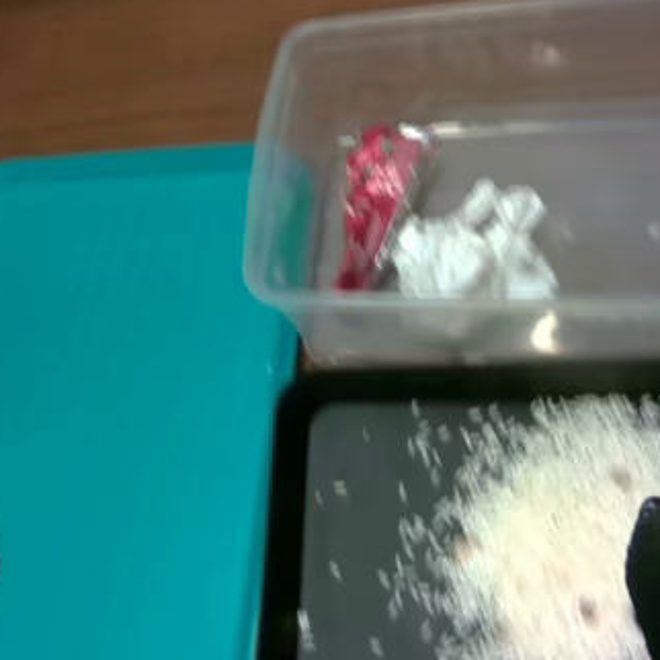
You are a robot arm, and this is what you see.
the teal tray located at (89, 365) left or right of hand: Left.
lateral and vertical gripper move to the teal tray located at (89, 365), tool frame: 15.0 cm left / 16.3 cm down.
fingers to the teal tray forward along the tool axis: 31.4 cm.
